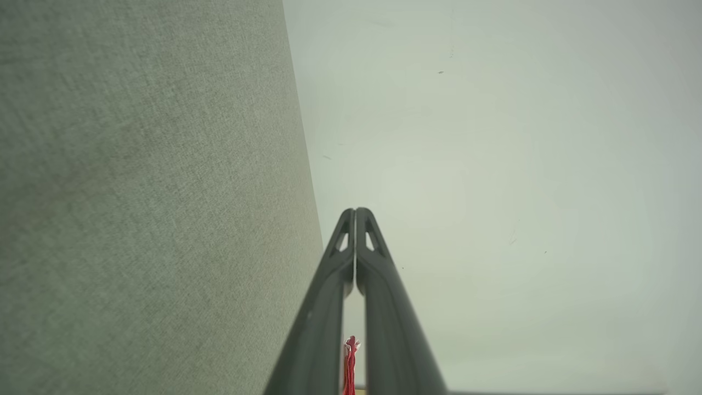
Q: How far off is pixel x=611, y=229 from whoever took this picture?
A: That's 52.7 cm.
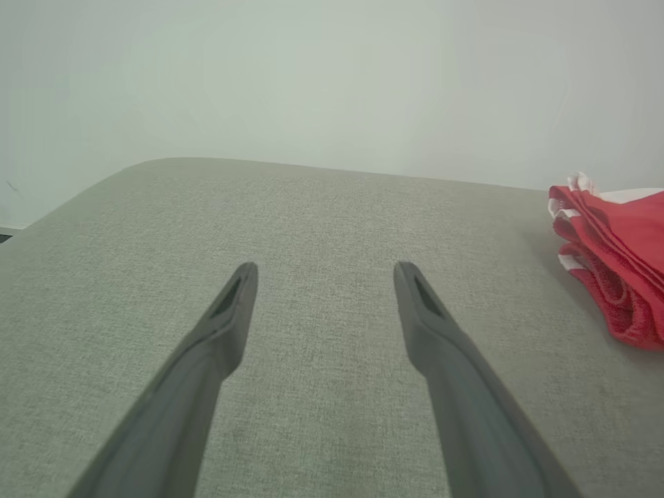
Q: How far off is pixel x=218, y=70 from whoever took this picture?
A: That's 57.6 cm.
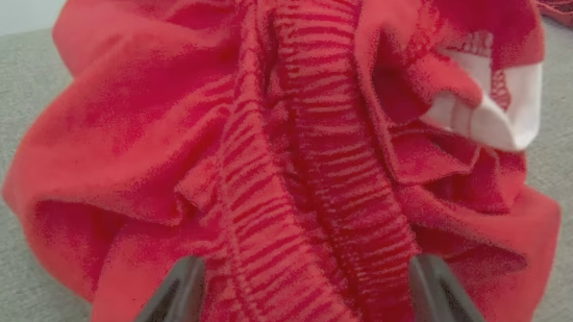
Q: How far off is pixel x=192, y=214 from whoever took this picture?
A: That's 12.1 cm.
